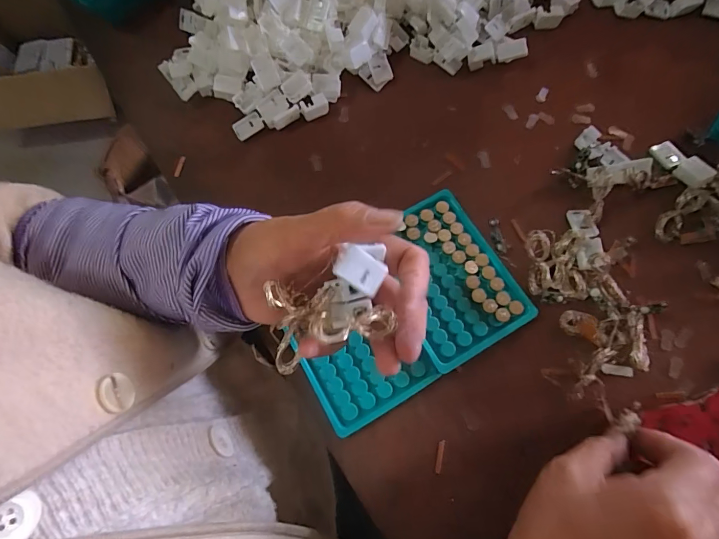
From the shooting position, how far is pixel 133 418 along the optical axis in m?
0.241

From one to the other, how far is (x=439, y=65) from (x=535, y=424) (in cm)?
34.6

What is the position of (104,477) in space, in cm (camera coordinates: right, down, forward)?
(-13.4, 10.9, 20.8)

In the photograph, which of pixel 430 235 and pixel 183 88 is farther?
pixel 183 88

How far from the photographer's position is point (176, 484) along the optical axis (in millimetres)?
235

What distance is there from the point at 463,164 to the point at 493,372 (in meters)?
0.190

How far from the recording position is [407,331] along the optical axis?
212mm

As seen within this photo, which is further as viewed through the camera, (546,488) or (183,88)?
(183,88)

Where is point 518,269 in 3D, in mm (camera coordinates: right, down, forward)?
(134, 0, 334)

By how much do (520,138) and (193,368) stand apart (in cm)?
35.8

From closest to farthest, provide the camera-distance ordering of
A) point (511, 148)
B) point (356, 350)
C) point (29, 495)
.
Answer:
point (29, 495) < point (356, 350) < point (511, 148)

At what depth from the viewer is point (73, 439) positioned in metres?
0.199

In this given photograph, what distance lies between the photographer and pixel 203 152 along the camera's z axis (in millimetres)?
383

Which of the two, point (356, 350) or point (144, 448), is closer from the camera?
point (144, 448)

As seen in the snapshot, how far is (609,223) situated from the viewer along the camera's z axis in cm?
35.5

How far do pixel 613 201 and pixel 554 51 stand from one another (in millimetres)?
181

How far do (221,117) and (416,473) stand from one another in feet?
1.186

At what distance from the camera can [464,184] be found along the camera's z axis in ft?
1.190

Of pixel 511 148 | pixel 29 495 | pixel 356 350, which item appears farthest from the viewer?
pixel 511 148

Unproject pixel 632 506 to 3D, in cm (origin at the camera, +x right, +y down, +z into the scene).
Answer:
(13.9, 12.0, 20.1)

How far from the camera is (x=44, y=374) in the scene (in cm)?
20.2

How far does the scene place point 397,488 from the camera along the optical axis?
11.56 inches

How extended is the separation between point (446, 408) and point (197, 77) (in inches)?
15.05
